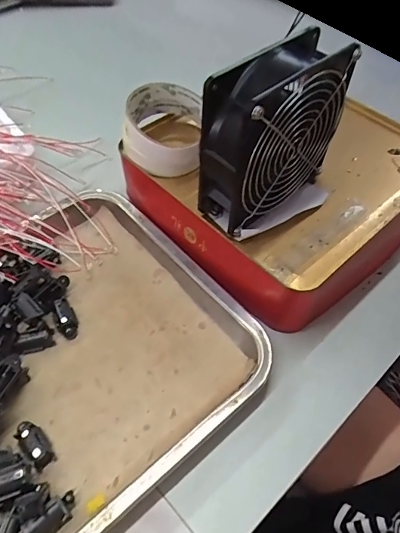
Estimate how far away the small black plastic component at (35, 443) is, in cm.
29.7
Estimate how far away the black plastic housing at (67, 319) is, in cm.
35.4
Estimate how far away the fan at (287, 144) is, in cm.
31.3
